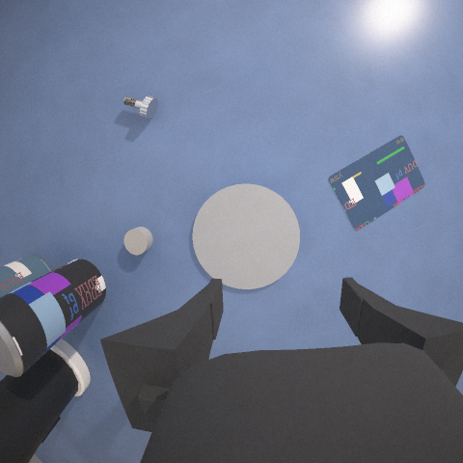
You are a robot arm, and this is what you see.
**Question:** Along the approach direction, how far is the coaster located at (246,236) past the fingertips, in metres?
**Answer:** Approximately 0.089 metres.

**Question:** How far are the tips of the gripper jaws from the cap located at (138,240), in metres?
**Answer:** Approximately 0.140 metres.

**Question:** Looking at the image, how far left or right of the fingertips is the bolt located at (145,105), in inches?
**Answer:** Left 4.1 inches.

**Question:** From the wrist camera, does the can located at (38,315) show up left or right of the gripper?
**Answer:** Left.

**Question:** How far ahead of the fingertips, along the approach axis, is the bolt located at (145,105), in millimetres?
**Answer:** Approximately 74 millimetres.

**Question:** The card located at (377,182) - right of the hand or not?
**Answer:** Yes.

